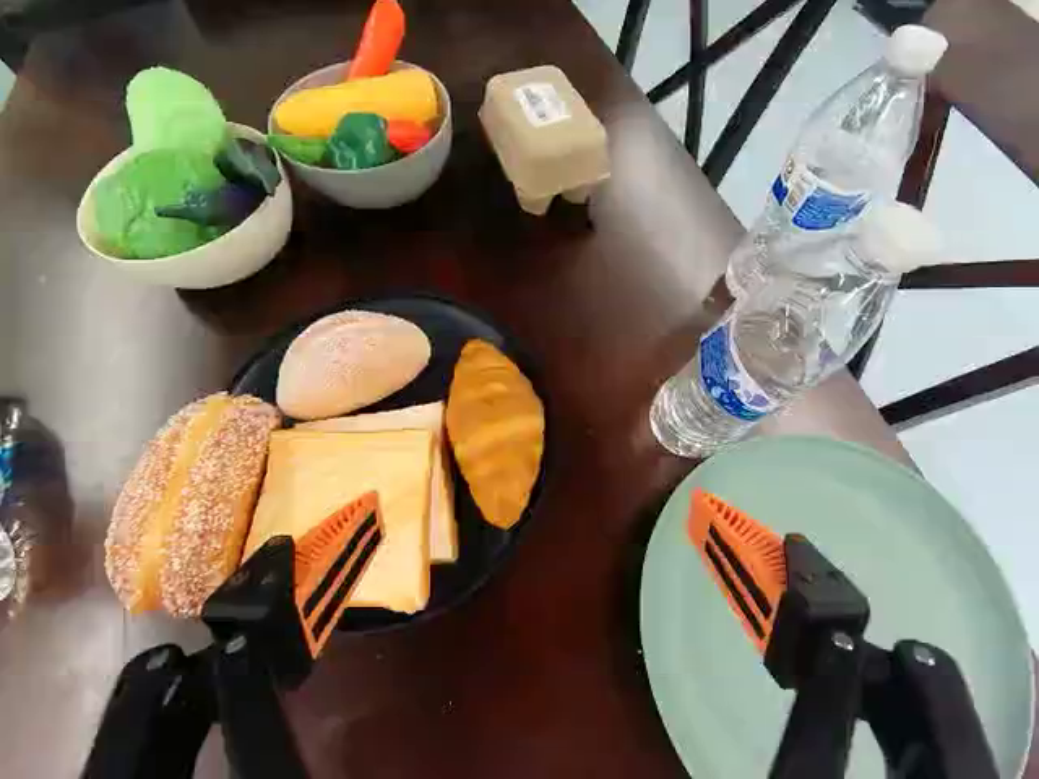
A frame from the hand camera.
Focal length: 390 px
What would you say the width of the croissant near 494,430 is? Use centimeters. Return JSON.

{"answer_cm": 6.6}

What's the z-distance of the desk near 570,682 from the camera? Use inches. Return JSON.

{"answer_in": 9.4}

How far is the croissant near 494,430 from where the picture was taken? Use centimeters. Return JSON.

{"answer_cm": 25.2}

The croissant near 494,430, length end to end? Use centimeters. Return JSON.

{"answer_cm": 12.8}

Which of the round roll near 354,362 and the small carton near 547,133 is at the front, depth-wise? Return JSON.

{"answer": "round roll"}

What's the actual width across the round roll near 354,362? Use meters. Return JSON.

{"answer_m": 0.066}

